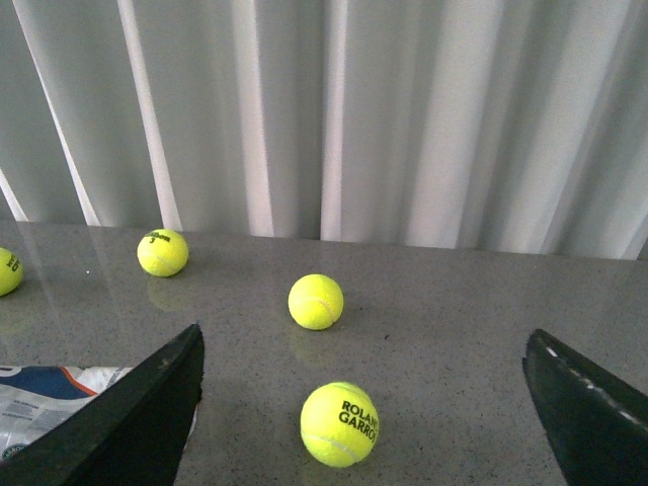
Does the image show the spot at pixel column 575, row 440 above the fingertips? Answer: No.
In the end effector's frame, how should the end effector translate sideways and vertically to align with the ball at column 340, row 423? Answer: To center the ball at column 340, row 423 on the tool axis, the gripper moves 0.5 centimeters to the right and 21.8 centimeters down.
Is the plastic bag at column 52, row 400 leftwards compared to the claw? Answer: Yes
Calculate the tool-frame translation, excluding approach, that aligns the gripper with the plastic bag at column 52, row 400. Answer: In the gripper frame, pointing the fingers straight at the plastic bag at column 52, row 400 calls for a shift of 24.6 centimeters to the left and 22.0 centimeters down.
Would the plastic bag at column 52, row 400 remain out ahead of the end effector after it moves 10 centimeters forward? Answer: Yes
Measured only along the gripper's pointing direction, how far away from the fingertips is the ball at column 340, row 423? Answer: In the gripper's forward direction, the gap from the tips to the ball at column 340, row 423 measures 13.6 centimeters.
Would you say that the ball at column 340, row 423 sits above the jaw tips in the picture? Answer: No.
